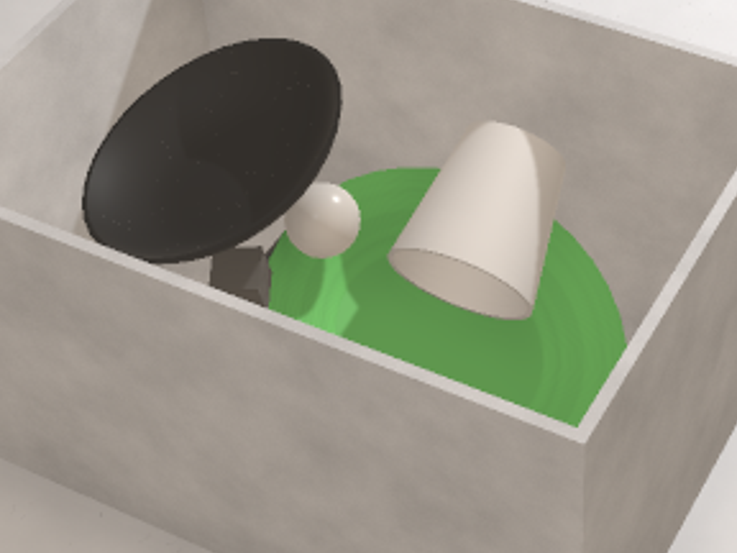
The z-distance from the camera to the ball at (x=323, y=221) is 36.1 in.
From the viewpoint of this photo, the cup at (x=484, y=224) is 35.6 in away.
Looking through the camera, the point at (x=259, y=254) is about 35.8 in away.
